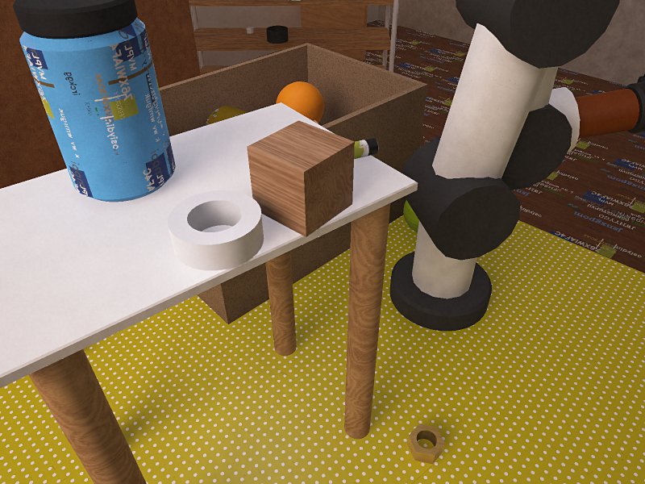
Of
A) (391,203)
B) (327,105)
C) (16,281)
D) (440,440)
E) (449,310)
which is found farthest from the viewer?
(327,105)

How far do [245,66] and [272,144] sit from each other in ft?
1.805

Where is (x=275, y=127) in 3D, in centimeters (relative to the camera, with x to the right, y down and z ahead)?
(-4.0, -9.7, 42.7)

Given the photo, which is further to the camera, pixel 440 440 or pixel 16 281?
pixel 440 440

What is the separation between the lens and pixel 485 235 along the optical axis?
574 mm

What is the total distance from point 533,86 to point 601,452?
0.380m

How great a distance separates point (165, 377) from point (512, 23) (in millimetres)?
520

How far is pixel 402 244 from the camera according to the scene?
795 mm

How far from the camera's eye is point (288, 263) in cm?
54.0

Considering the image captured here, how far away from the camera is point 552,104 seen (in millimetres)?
577

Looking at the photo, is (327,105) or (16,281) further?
(327,105)

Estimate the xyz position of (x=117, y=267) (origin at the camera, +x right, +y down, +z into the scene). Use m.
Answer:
(-0.117, 0.015, 0.291)

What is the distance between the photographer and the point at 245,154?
0.391 meters

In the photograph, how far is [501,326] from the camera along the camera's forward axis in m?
0.662

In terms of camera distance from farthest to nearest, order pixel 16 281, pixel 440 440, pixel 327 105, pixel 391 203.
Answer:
pixel 327 105 > pixel 391 203 > pixel 440 440 > pixel 16 281

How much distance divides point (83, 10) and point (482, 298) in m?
0.545

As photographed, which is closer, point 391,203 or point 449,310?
point 449,310

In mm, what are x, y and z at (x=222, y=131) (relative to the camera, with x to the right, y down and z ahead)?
(-83, -91, 421)

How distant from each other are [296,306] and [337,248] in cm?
12.2

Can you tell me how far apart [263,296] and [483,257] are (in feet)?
1.107

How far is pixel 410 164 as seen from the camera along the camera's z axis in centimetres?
61.3

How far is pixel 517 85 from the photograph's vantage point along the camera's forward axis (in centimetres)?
48.2

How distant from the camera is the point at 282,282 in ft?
1.807
